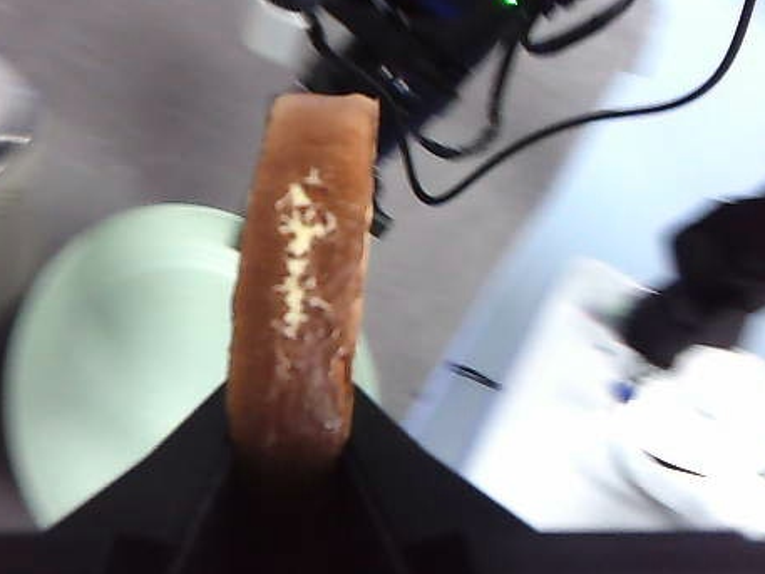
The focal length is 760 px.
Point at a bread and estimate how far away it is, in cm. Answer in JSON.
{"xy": [298, 295], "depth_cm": 9.0}
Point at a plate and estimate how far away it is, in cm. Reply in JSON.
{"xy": [119, 340], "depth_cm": 45.7}
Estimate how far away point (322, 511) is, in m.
0.096
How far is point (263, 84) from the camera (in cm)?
67.8
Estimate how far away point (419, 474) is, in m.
0.090
